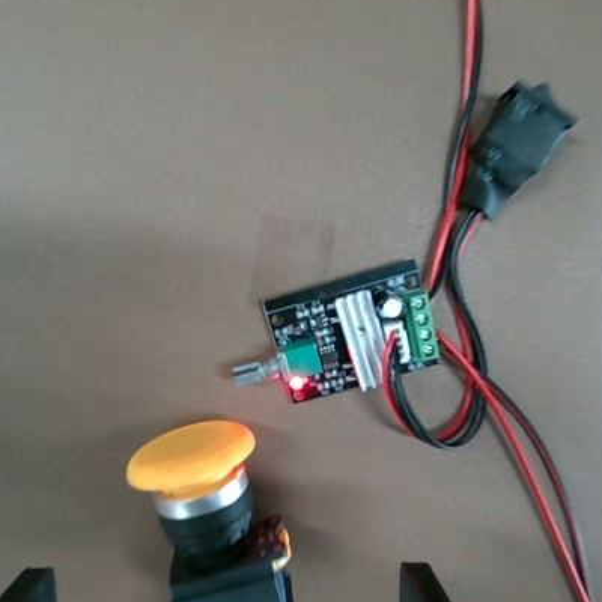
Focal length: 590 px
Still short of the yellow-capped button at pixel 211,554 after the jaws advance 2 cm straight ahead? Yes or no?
No
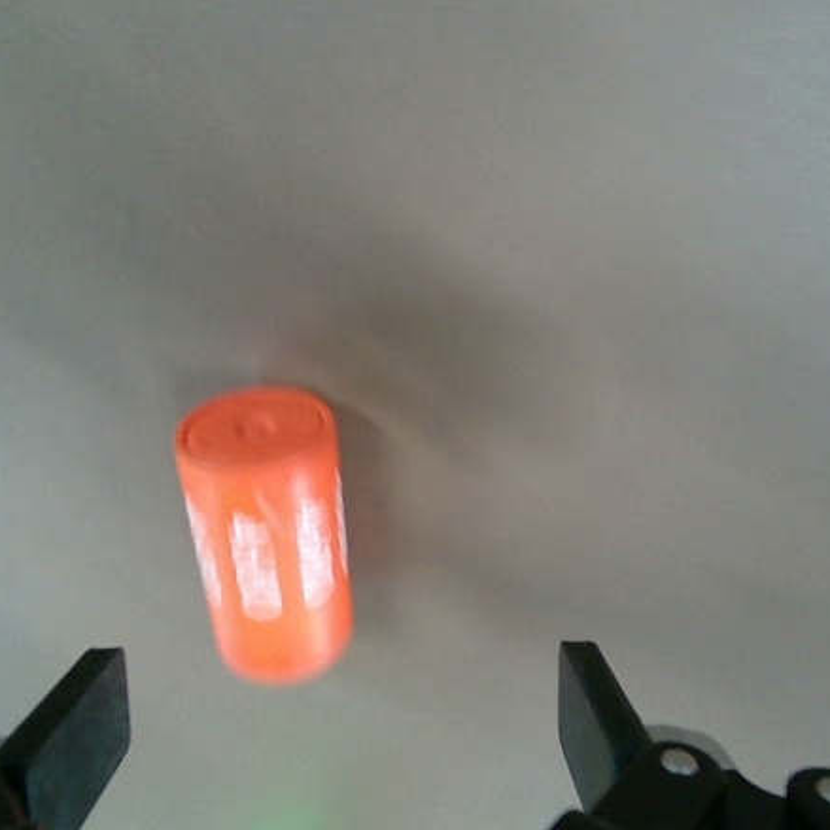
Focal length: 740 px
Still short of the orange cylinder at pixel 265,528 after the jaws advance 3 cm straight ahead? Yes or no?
Yes
